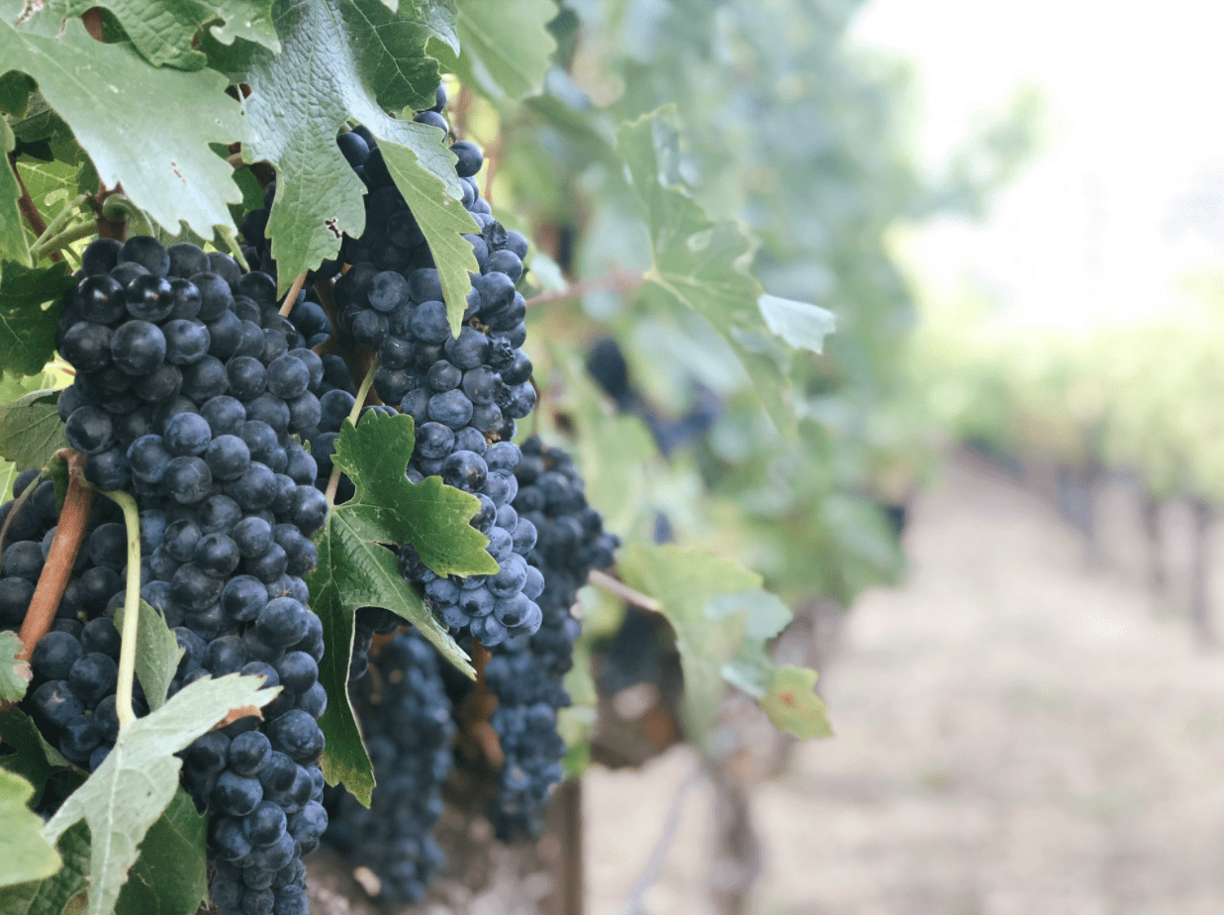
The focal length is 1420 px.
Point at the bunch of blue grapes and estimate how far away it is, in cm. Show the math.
Pixel: (443, 377)
Edge pixels: (419, 118), (497, 642)
Apparent span = sqrt((497 - 419)**2 + (642 - 118)**2) = 530 px
Physical span ~ 17.9 cm
Depth = focal length * physical span / apparent span = 1420 * 17.9 / 530 = 48.0 cm
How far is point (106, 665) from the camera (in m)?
0.44
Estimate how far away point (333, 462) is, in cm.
47.6
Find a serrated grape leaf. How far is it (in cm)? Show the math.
Pixel: (377, 566)
Edge pixels: (347, 786), (411, 419)
Apparent span = sqrt((411 - 347)**2 + (786 - 419)**2) = 373 px
Physical span ~ 12.5 cm
Depth = focal length * physical span / apparent span = 1420 * 12.5 / 373 = 47.6 cm
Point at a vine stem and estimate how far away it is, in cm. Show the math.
Pixel: (129, 610)
Edge pixels: (127, 725), (129, 495)
Apparent span = sqrt((129 - 127)**2 + (725 - 495)**2) = 230 px
Physical span ~ 6.9 cm
Depth = focal length * physical span / apparent span = 1420 * 6.9 / 230 = 42.6 cm
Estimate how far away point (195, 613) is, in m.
0.43
